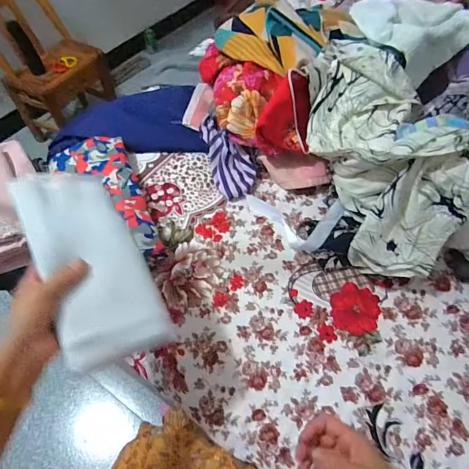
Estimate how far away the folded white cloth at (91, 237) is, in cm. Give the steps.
Edges: (60, 173), (121, 358)
Physical size ≈ 22.3 cm
Size in the image = √((121 - 60)² + (358 - 173)²) = 195 px
Focal length ≈ 340 px
Distance = focal length × physical size / size in the image = 340 × 22.3 / 195 = 38.9 cm
